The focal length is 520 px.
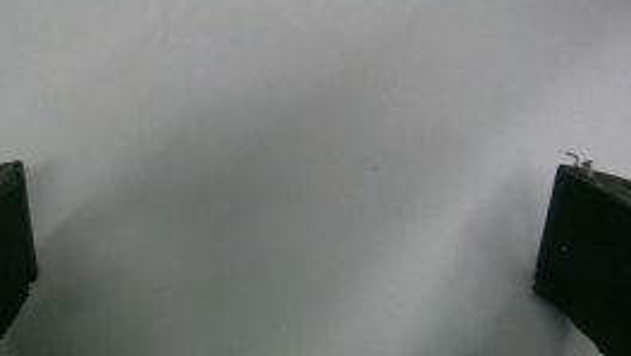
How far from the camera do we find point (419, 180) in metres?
0.115

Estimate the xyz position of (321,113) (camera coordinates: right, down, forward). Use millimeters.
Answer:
(1, -15, 118)

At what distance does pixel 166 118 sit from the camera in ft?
0.370

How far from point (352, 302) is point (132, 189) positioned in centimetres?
5.0

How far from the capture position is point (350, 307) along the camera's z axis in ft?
0.340

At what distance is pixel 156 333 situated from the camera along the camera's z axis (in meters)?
0.097

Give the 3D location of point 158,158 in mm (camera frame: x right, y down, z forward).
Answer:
(-34, -4, 109)

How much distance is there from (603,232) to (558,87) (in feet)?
0.182

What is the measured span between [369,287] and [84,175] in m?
0.063

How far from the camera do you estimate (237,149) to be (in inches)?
4.42

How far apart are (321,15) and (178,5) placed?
0.118ft

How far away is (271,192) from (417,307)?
36mm

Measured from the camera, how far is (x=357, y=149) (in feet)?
0.380

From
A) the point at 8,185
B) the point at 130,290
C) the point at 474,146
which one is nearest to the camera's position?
the point at 8,185

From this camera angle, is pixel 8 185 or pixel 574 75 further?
pixel 574 75

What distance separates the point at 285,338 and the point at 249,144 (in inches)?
1.60

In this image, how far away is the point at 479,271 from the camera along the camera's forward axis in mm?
110

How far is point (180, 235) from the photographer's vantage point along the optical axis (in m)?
0.104

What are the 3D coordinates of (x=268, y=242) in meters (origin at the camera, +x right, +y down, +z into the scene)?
(-0.010, 0.013, 0.106)

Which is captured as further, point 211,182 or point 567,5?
point 567,5

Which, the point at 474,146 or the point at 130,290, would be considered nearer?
the point at 130,290

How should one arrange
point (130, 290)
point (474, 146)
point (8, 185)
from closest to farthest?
1. point (8, 185)
2. point (130, 290)
3. point (474, 146)

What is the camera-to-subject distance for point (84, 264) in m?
0.098
